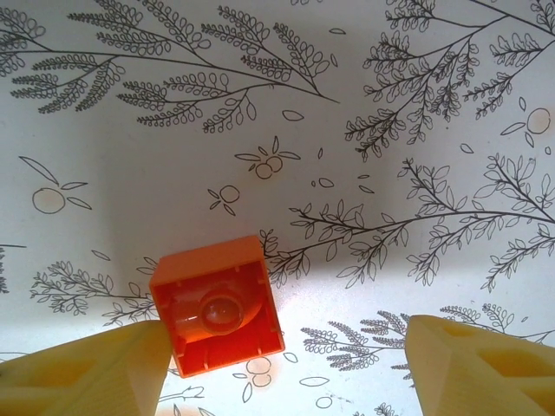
Work out how much the end effector should move sideways and vertically to point at the orange lego at 212,298.
A. right: 21 mm, then up: 7 mm
B. left: 21 mm, then up: 7 mm
=> B
How far ahead of the fingertips is the orange lego at 212,298, measured along the gripper's pointing direction? Roughly is fine.
=> 6 mm
